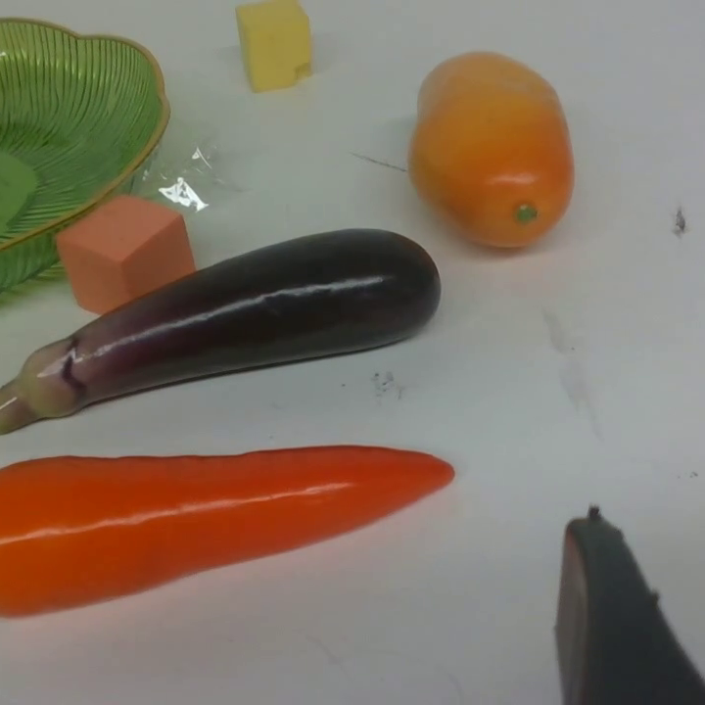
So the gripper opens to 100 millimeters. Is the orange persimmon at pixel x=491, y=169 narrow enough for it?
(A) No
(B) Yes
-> (B) Yes
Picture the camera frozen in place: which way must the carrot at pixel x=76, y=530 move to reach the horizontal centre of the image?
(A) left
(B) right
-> (B) right
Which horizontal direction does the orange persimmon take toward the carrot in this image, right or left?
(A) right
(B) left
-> (B) left
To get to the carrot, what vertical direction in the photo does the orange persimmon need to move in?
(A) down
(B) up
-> (A) down
